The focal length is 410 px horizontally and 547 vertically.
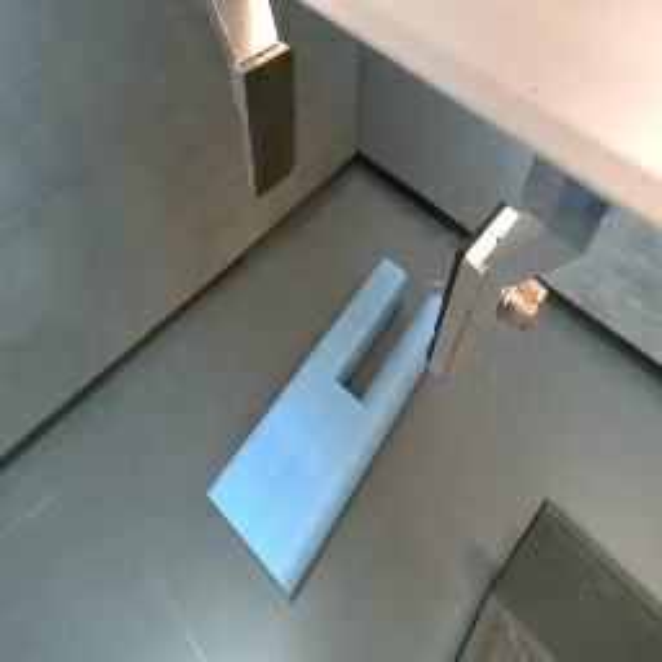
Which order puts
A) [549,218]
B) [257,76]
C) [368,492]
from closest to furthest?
1. [549,218]
2. [257,76]
3. [368,492]

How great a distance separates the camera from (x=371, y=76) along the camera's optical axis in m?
0.325

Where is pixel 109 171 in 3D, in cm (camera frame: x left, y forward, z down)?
(12.3, 23.1, -7.0)

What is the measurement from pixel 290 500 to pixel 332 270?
133mm

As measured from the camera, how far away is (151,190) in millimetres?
243

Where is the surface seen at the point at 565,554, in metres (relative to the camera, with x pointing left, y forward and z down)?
(-0.100, 0.166, 0.069)

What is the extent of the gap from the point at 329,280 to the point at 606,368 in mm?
178

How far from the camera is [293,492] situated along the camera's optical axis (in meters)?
0.189

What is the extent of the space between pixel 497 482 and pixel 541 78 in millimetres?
186

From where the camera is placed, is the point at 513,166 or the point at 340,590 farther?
the point at 513,166

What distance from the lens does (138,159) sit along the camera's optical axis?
9.40 inches

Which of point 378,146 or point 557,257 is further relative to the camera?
point 378,146

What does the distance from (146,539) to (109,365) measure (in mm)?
81

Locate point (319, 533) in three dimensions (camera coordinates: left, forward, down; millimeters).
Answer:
(2, 184, 68)

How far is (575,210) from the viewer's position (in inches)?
3.37

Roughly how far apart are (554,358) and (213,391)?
20.9 centimetres

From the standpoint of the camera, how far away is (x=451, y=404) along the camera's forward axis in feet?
0.768

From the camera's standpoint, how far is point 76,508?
204 mm

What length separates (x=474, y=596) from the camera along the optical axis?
18.7 centimetres

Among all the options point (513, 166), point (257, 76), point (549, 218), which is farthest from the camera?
point (513, 166)

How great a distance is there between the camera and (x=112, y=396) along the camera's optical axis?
233 mm

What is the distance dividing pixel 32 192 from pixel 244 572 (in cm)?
18.4
